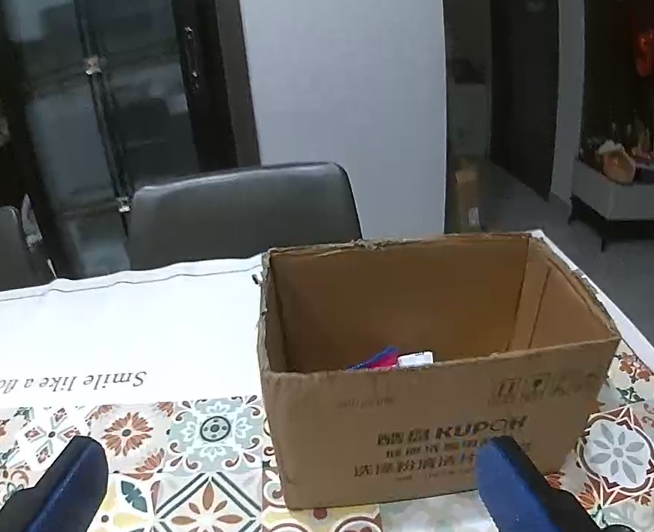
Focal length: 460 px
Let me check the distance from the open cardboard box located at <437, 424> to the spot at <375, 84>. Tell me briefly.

Close to 1.22 metres.

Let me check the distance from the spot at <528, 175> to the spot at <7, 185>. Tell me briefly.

Close to 3.28 metres.

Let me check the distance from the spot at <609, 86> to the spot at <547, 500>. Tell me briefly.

Close to 2.68 metres.

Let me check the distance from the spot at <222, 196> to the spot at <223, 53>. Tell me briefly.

Close to 0.72 metres.

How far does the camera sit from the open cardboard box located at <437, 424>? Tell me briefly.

Somewhere near 0.27 metres.

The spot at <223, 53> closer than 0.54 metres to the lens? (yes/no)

no

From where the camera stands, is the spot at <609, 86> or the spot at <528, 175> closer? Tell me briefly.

That would be the spot at <609, 86>.

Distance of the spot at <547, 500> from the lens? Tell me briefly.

I'd estimate 0.08 metres.

